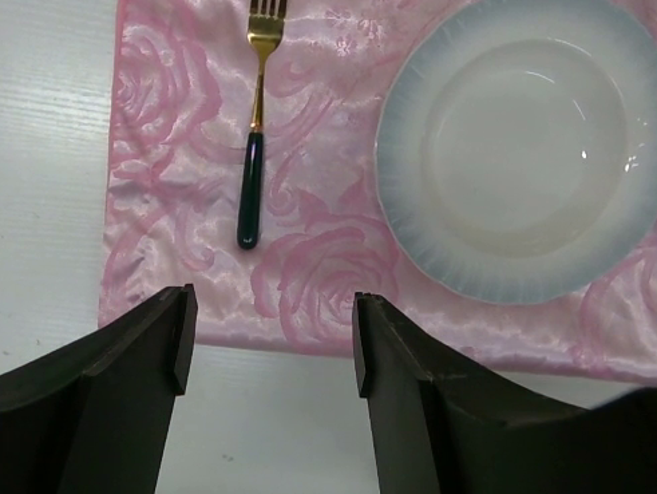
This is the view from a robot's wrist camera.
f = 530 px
Given the spot at pixel (x=589, y=48) and the spot at pixel (x=485, y=335), the farther one from the lens is the spot at pixel (x=485, y=335).
Seen from the camera, the spot at pixel (x=228, y=117) lies at a depth of 13.9 in.
distance from the spot at pixel (x=351, y=91) to the spot at pixel (x=533, y=155) is roughly 5.6 in
The distance from the camera to the spot at pixel (x=95, y=165) comes out to 13.9 in.
The picture puts the spot at pixel (x=351, y=91) at a depth of 14.3 in.
The spot at pixel (x=79, y=315) has a depth from the camera of 14.8 in.
The spot at pixel (x=533, y=155) has a depth from the camera of 15.3 in.
